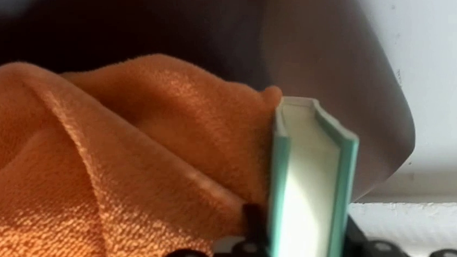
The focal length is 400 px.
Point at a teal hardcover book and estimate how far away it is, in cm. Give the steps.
Position in the image: (308, 179)
Endpoints: (269, 207), (348, 209)
Size in pixels = √((348 − 269)² + (209 − 207)²) = 79 px
Real size ≈ 2.7 cm
Distance from the camera = focal length × real size / size in pixels = 400 × 2.7 / 79 = 13.7 cm
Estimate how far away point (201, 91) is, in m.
0.165
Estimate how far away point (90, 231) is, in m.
0.137
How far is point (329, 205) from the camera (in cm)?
13.9
